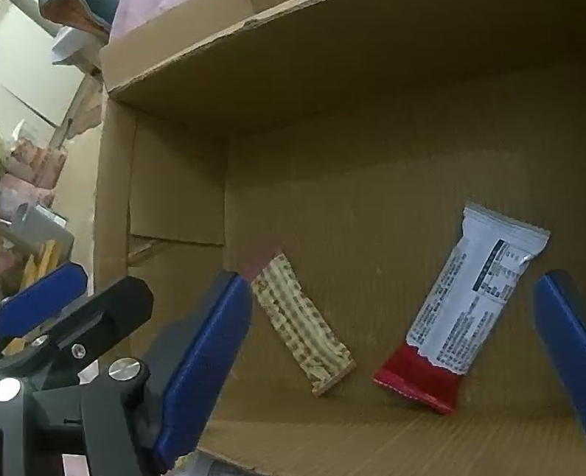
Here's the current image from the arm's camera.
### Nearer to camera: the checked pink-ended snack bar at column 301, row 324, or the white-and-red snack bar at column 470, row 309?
white-and-red snack bar

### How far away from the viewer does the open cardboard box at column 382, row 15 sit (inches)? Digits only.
6.3

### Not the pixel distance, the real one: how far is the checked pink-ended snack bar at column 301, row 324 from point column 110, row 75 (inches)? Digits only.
7.5

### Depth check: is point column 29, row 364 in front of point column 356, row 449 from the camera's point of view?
yes

